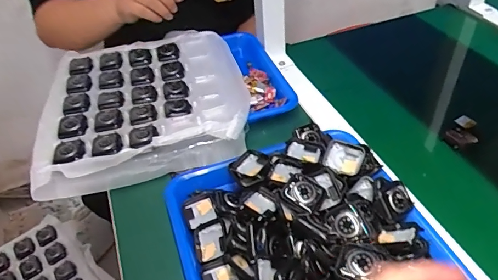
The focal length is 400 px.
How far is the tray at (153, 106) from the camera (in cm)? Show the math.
Edge pixels: (36, 136), (250, 95)
Real size ~ 34.0 cm
Size in the image = sqrt((250 - 36)**2 + (136 - 95)**2) = 218 px
Depth = focal length * real size / size in the image = 400 * 34.0 / 218 = 62.4 cm
